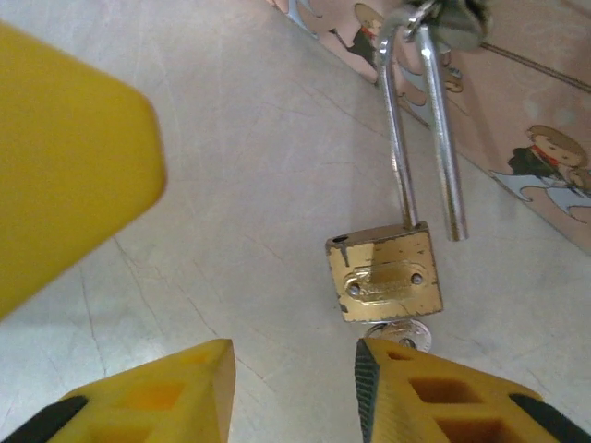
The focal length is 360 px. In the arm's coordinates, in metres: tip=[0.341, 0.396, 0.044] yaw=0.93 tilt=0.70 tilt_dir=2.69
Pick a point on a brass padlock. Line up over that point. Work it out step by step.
Brass padlock: at (382, 267)
Where the gripper would land: (310, 347)
Error right in the picture ≈ 0.023 m
Error up in the picture ≈ 0.024 m
Picture right, in the arm's axes = (cos(yaw), sin(yaw)) = (cos(0.93), sin(0.93)) = (0.598, 0.802)
Picture up, in the arm's axes = (-sin(yaw), cos(yaw)) = (-0.802, 0.598)
Move = error right × picture right + error up × picture up = 0.023 × (0.598, 0.802) + 0.024 × (-0.802, 0.598) = (-0.005, 0.033) m
New position = tip + move = (0.341, 0.396) + (-0.005, 0.033) = (0.336, 0.429) m
Distance to move = √((-0.005)² + 0.033²) = 0.033 m
Lined up already (within 0.02 m)? 0.033 ≥ 0.02, so no
